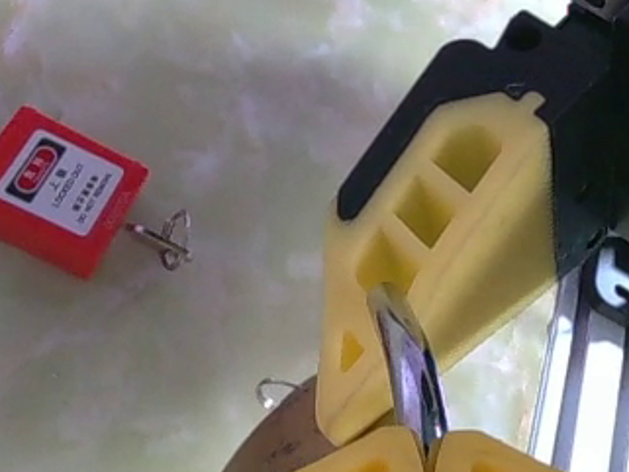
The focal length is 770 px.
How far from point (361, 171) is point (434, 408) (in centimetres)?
5.2

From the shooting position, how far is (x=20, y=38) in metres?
0.290

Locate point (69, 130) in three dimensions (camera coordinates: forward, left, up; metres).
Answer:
(0.262, 0.079, 0.035)

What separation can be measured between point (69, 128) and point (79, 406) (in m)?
0.089

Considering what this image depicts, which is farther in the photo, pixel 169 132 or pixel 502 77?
pixel 169 132

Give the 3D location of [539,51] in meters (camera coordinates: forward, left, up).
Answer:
(0.126, -0.038, 0.031)

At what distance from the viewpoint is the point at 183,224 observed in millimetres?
288

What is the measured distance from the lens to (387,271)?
13.2 centimetres

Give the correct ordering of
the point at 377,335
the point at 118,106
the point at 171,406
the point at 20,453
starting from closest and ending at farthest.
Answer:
the point at 377,335 → the point at 20,453 → the point at 171,406 → the point at 118,106

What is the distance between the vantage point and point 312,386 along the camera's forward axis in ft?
0.500

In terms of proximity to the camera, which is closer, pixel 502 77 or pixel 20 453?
pixel 502 77

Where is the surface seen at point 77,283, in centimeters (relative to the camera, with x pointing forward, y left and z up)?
(26.7, 7.7, -1.5)

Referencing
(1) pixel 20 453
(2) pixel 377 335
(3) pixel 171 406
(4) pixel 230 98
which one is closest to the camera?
(2) pixel 377 335

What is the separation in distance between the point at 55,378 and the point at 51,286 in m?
0.030

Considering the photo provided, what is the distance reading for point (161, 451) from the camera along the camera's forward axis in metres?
0.258

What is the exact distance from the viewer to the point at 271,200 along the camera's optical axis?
30.6 centimetres

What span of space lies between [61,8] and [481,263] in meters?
0.230

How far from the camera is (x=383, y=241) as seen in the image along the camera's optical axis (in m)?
0.130

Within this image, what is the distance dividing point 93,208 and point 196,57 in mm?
90

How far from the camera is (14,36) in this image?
0.289 m

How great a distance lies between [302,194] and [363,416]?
19.1 cm

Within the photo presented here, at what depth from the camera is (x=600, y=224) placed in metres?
0.162

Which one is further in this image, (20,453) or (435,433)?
(20,453)
